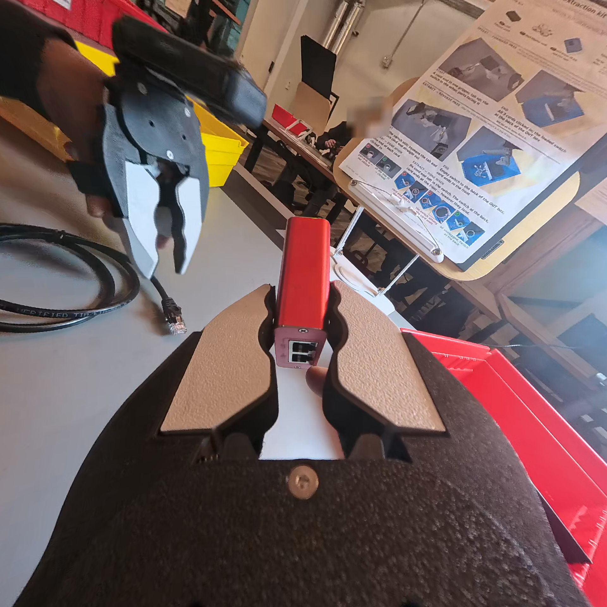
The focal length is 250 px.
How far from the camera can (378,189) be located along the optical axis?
0.457 meters

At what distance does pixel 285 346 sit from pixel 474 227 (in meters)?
0.427

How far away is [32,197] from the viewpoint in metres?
0.259

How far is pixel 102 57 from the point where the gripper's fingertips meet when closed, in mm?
553

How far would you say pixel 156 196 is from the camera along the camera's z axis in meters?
0.213

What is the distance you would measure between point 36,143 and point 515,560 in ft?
1.719

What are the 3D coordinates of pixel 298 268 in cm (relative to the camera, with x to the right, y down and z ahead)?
(-0.2, -1.6, 11.8)

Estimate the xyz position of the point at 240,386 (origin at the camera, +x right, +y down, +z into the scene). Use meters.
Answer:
(-0.018, 0.024, 0.073)

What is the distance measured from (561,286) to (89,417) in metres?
3.242

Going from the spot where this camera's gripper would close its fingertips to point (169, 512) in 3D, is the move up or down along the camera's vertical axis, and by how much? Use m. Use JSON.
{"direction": "down", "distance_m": 0.046}

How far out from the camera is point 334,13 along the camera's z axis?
163.19 inches

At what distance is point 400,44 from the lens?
149.87 inches

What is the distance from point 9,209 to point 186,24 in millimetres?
3656

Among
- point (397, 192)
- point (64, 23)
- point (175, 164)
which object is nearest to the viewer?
point (175, 164)

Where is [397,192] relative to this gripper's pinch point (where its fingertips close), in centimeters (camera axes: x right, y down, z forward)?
(16.7, -18.7, 30.4)

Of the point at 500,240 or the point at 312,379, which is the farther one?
the point at 500,240

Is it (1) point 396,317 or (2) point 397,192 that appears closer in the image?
(2) point 397,192

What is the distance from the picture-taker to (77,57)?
19.0 centimetres

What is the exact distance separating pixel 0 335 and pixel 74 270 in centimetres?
8.0

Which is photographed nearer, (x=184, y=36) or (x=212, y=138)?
(x=212, y=138)

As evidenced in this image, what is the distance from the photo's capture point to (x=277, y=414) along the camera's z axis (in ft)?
0.254

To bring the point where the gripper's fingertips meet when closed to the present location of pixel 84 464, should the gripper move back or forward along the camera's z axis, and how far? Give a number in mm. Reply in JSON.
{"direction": "back", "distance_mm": 88}

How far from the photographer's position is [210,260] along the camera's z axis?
347 mm

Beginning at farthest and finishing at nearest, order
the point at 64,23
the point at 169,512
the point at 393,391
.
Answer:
the point at 64,23 → the point at 393,391 → the point at 169,512

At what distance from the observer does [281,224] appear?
590 millimetres

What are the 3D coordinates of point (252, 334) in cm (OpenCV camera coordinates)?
(-1.9, 1.1, 9.3)

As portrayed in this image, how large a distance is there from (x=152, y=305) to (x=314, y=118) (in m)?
2.185
